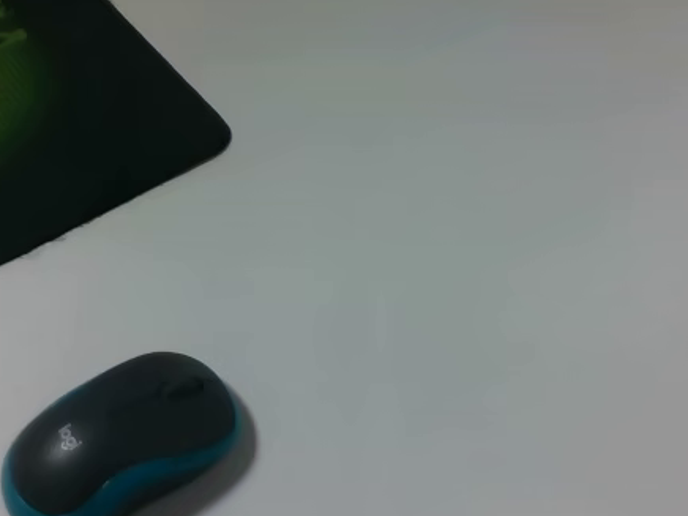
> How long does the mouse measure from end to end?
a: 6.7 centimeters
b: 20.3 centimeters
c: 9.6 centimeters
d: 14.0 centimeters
c
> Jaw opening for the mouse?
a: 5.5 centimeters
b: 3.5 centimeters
a
